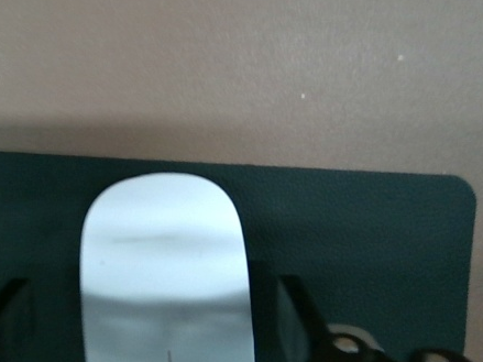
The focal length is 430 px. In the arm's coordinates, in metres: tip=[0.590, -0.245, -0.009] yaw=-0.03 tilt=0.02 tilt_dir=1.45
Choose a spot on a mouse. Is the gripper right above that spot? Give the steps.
Mouse: pixel (164, 280)
Going straight down, the gripper lands at: (157, 285)
Gap right in the image ≈ 0.004 m
Gap up in the image ≈ 0.007 m
Image right, in the arm's axes = (cos(yaw), sin(yaw)) = (cos(-0.03), sin(-0.03)) = (1.000, -0.030)
Image up, in the arm's axes = (-sin(yaw), cos(yaw)) = (0.030, 1.000)
Move = gap right × image right + gap up × image up = 0.004 × (1.000, -0.030) + 0.007 × (0.030, 1.000) = (0.004, 0.007) m
New position = tip + move = (0.590, -0.245) + (0.004, 0.007) = (0.594, -0.238) m
Length of the move = √(0.004² + 0.007²) = 0.008 m
Lined up (within 0.02 m)? 0.008 < 0.02, so yes
